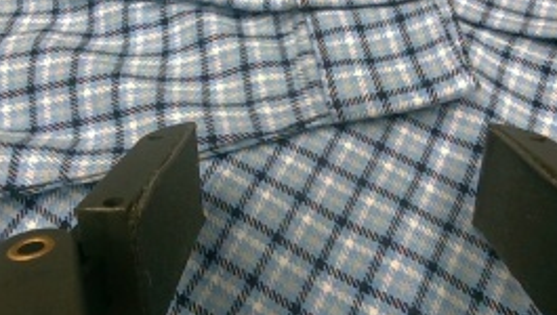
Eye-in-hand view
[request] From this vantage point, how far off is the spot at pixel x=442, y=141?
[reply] Approx. 4.3 inches
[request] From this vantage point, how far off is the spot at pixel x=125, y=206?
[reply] Approx. 2.6 inches
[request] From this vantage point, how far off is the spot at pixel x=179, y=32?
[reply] Approx. 5.1 inches
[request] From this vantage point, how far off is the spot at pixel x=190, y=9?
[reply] Approx. 5.1 inches
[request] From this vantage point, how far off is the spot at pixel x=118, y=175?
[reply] Approx. 3.0 inches
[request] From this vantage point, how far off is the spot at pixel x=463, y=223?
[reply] Approx. 3.9 inches
